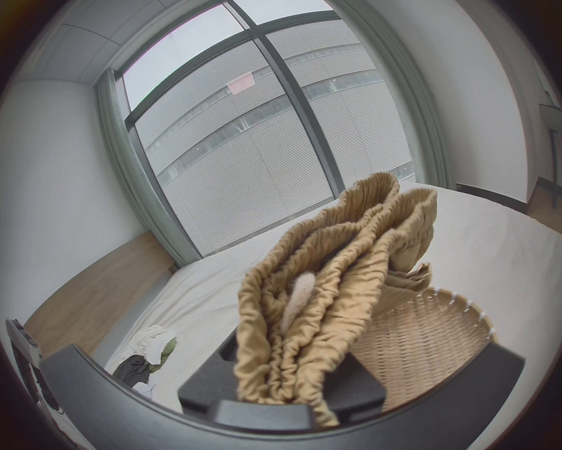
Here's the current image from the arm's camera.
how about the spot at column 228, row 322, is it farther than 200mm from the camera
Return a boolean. True
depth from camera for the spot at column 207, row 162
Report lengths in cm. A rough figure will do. About 110cm
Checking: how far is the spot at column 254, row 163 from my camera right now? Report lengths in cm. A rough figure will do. About 111cm
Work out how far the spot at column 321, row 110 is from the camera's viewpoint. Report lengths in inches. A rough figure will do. About 35in
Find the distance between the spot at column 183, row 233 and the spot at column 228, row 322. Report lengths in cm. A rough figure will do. About 110cm
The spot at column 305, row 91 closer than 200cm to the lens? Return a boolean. True
